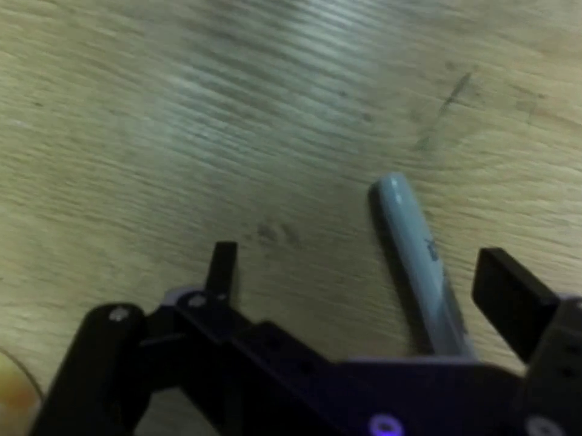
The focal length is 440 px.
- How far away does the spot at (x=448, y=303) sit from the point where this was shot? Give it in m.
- 0.182 meters
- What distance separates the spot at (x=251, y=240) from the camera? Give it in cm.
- 18.9 centimeters
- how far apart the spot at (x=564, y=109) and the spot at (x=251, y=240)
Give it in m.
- 0.155 meters
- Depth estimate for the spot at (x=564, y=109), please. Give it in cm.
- 21.2 centimeters
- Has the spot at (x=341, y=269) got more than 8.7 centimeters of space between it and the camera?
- Yes
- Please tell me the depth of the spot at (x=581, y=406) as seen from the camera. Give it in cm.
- 7.7 centimeters
